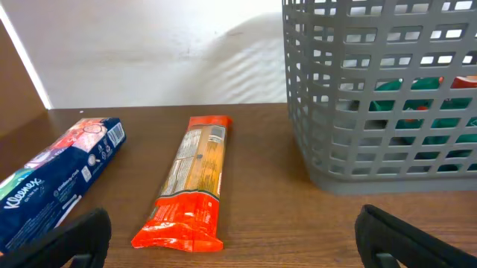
left or right to line up w/ the orange packet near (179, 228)?
left
Up or down in my own frame, to aim at the orange packet?
down
How much does the wrist need to advance for the fingertips to be even with the orange packet, in centimeters? Round it.
12
